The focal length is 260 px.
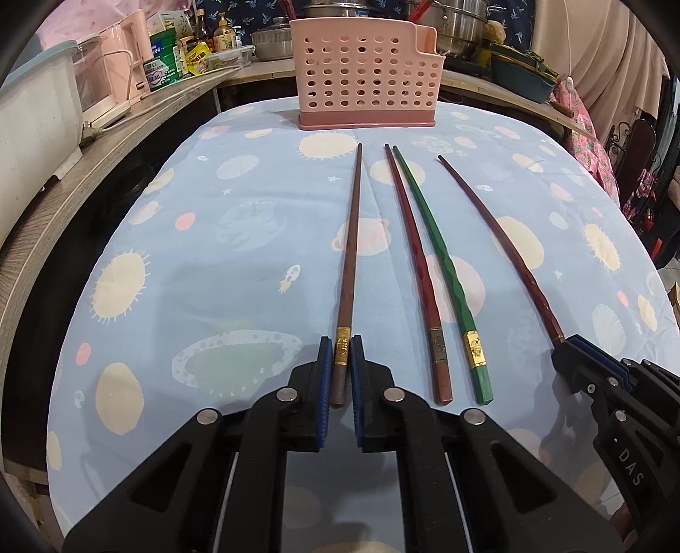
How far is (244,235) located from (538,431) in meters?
0.223

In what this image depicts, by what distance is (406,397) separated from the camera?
7.5cm

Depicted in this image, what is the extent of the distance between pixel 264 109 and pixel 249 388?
403mm

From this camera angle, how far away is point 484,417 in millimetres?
62

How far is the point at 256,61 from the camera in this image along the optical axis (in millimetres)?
586

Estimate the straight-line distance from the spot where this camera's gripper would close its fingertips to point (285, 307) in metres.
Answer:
0.036

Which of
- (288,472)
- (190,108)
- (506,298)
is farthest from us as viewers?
(190,108)

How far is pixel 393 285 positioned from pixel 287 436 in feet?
0.344

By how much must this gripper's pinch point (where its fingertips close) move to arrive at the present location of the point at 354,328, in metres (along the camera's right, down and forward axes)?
(0.007, -0.008, 0.003)

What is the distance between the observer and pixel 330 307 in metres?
0.141

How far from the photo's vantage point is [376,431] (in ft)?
0.213

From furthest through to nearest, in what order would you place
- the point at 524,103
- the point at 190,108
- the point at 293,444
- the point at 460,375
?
the point at 524,103 > the point at 190,108 > the point at 460,375 > the point at 293,444

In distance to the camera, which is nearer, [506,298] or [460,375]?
[460,375]

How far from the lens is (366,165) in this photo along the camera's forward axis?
0.225 metres

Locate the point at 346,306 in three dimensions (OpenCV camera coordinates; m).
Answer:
(0.003, 0.016, 0.139)

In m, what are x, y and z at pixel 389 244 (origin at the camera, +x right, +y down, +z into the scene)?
(0.031, -0.020, 0.167)

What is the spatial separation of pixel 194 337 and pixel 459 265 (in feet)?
0.547

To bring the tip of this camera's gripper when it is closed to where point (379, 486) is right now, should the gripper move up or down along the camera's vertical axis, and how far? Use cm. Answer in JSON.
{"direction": "down", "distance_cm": 5.8}

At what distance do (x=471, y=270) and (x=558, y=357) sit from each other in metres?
0.082

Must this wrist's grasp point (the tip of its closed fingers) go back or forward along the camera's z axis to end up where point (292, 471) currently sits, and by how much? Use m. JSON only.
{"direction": "back", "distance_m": 0.039}

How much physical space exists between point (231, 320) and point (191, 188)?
16.0 cm

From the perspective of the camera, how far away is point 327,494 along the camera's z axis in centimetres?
8.5

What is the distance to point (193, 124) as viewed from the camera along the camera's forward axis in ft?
1.312

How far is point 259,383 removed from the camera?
0.116 m

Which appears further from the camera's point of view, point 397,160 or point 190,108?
point 190,108

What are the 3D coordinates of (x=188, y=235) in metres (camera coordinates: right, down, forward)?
(-0.118, -0.031, 0.176)

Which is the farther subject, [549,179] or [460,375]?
[549,179]
